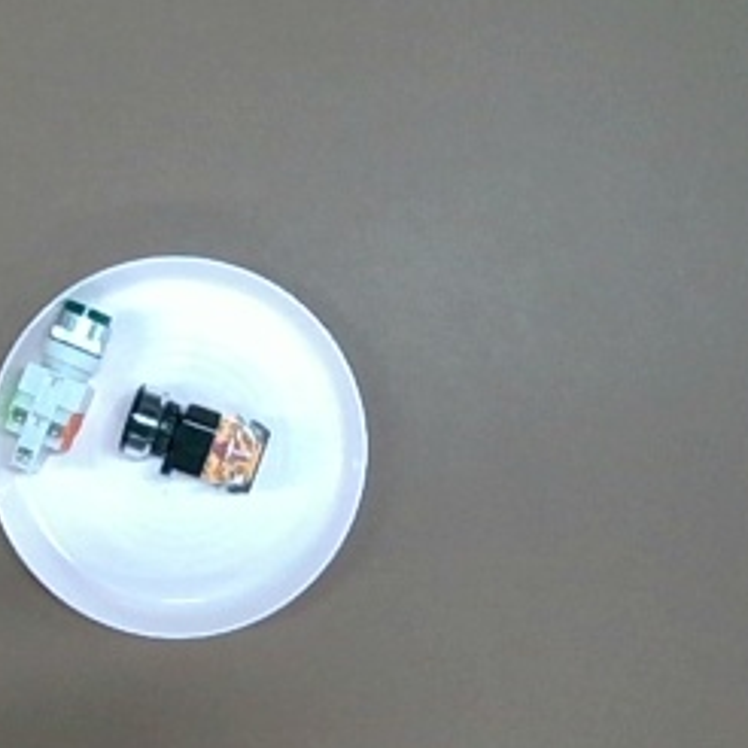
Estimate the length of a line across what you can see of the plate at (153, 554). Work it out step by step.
True size ≈ 18.5 cm
Opposite edges: (176, 256), (176, 637)
Apparent size = 637 - 256 = 381 px
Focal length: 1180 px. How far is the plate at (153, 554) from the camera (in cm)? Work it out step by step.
Distance from the camera = focal length · true size / apparent size = 1180 · 18.5 / 381 = 57.3 cm
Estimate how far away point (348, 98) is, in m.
0.572
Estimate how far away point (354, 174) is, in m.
0.575
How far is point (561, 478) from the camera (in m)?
0.593
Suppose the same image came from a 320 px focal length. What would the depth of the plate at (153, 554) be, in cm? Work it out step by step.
Distance from the camera = focal length · true size / apparent size = 320 · 18.5 / 381 = 15.5 cm
